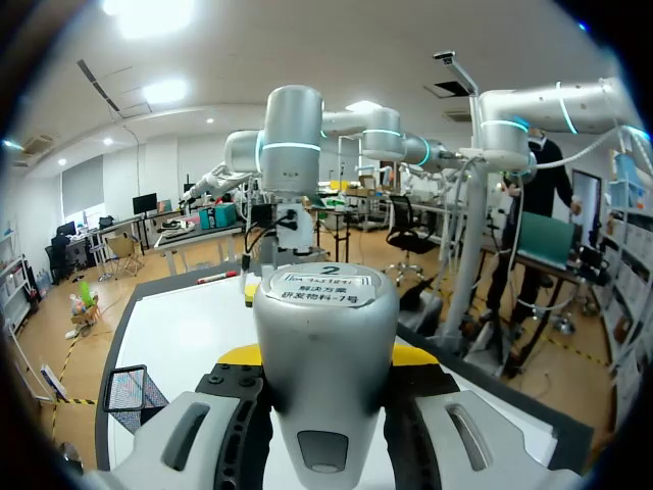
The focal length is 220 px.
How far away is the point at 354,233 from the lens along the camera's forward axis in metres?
4.280

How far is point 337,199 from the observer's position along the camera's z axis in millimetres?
4753

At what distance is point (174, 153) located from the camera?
3.511m

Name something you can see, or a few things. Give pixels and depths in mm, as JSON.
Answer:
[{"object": "probe", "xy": [323, 336], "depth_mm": 59}]

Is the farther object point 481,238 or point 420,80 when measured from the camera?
point 420,80

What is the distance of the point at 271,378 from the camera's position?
0.070 metres

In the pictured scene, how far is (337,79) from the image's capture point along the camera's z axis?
2.420 metres

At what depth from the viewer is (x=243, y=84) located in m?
2.250

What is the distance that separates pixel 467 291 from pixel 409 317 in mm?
373

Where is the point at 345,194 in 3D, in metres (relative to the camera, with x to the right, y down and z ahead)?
(0.301, -1.309, 4.732)

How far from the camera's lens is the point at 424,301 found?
4.175 feet

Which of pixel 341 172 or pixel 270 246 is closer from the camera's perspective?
pixel 270 246

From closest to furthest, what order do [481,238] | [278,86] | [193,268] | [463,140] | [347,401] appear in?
[347,401] → [481,238] → [193,268] → [278,86] → [463,140]

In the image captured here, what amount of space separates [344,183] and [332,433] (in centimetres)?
511.4

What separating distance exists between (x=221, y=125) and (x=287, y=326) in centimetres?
521.3

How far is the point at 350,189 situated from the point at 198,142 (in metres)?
3.740

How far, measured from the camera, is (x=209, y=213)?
1.427 metres

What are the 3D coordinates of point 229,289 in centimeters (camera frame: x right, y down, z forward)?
(-30.8, 11.0, 58.9)
